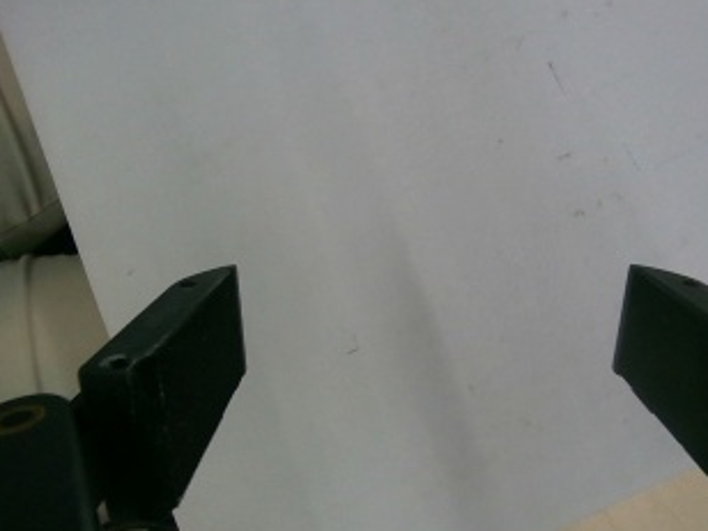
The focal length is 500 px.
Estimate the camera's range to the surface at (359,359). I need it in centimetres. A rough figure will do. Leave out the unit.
22
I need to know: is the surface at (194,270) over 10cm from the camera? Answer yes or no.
Yes
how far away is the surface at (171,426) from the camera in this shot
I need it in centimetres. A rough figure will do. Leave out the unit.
7
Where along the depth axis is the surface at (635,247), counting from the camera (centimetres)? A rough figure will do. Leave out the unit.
21
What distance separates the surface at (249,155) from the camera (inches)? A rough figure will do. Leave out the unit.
9
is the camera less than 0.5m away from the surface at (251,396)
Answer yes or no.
Yes
